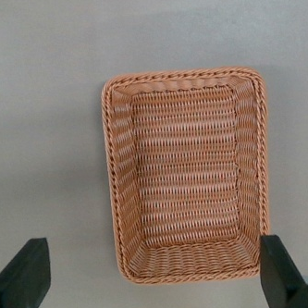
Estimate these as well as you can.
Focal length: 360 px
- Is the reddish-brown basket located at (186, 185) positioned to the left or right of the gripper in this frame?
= right
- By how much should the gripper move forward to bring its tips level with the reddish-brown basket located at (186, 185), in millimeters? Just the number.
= 432
